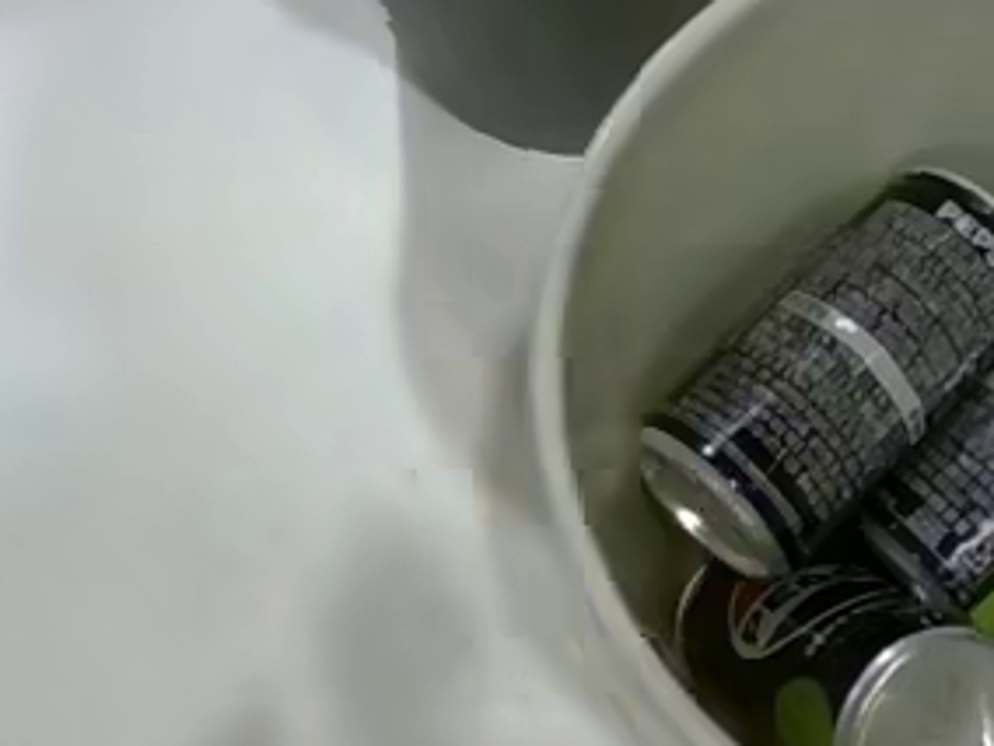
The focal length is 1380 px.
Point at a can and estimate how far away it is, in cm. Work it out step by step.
Location: (890, 316)
Edges: (771, 297), (917, 439)
Size in pixels = √((917 - 771)² + (439 - 297)²) = 204 px
Physical size ≈ 5.4 cm
Depth = focal length × physical size / size in pixels = 1380 × 5.4 / 204 = 36.5 cm
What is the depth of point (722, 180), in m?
0.329
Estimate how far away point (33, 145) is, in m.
0.550
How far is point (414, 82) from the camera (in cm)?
54.2
